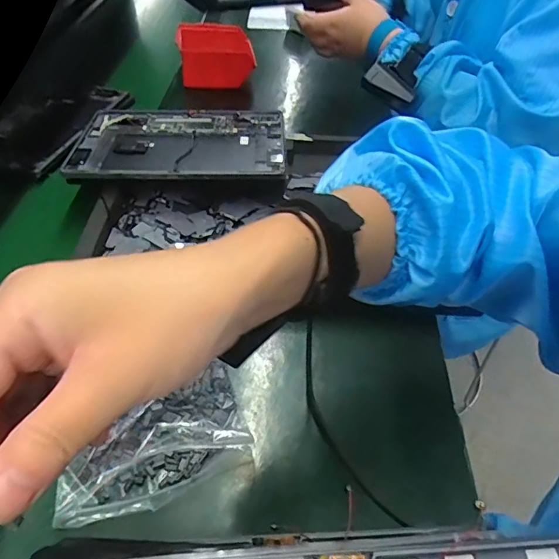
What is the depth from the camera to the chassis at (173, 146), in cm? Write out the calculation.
Edges: (71, 150), (286, 148)
Actual span parallel to the image plane ≈ 27.0 cm
Span in pixels = √((286 − 71)² + (150 − 148)²) = 215 px
Focal length ≈ 470 px
Depth = focal length × actual span / span in pixels = 470 × 27.0 / 215 = 59.0 cm
